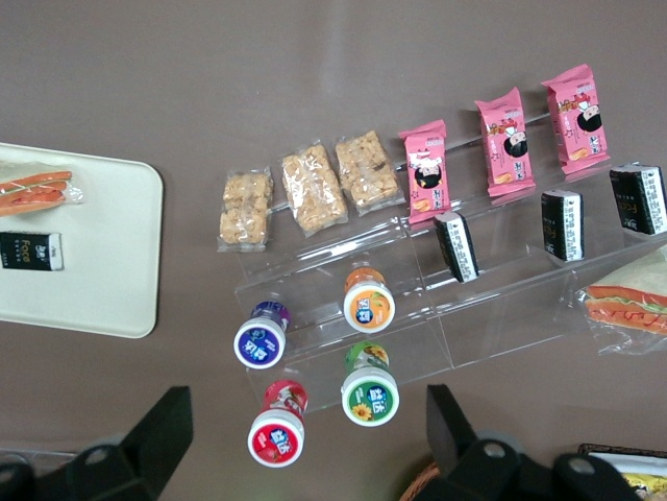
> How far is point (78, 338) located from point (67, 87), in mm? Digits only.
373
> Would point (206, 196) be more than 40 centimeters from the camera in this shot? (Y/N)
Y
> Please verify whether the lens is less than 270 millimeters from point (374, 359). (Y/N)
N
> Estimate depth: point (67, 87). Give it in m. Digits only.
0.55
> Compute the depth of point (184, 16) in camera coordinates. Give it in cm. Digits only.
53
